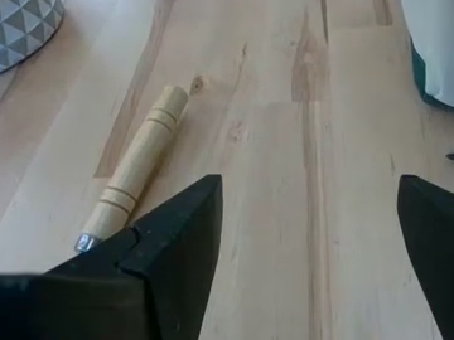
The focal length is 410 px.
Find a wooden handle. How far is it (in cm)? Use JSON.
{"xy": [115, 205], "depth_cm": 19.2}
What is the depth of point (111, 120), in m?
0.252
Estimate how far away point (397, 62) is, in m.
0.246
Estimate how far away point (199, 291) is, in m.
0.085
